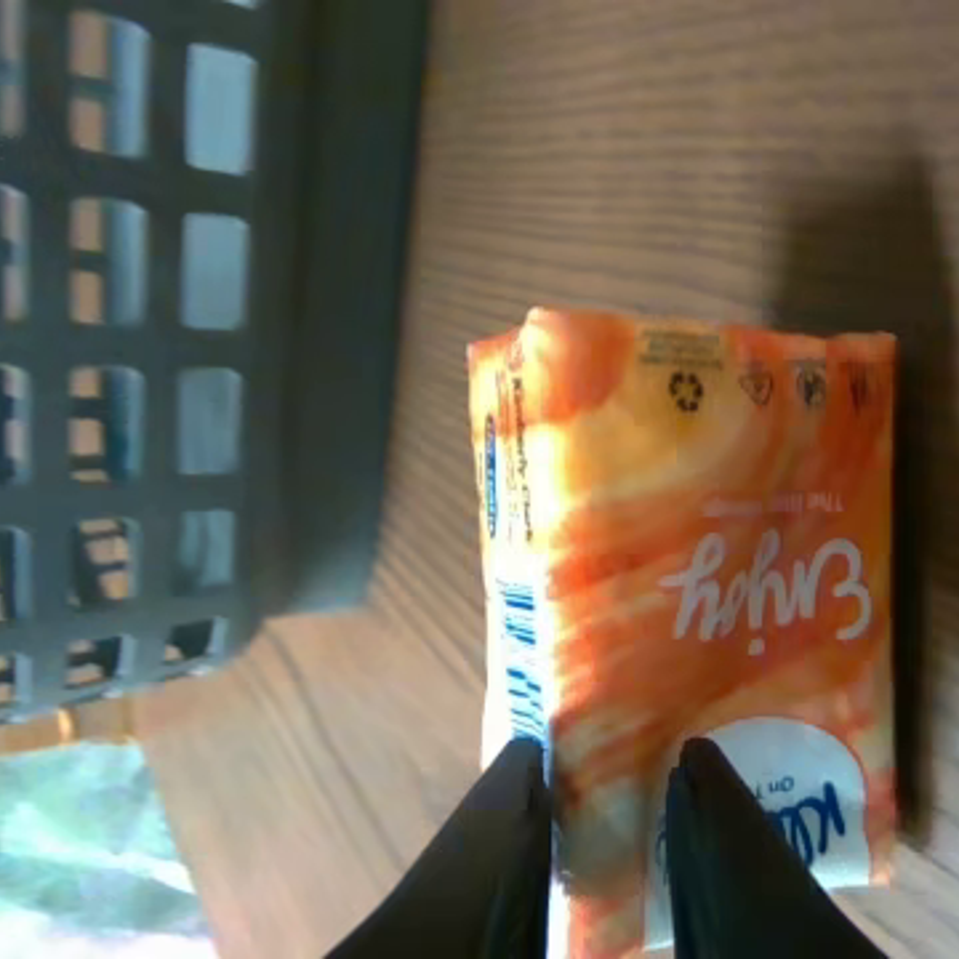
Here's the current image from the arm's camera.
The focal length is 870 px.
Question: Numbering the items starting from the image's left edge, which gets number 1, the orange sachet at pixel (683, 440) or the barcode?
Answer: the barcode

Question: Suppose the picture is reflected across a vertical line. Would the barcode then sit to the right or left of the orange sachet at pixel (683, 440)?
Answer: right

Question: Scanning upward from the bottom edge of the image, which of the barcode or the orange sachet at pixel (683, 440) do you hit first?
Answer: the barcode

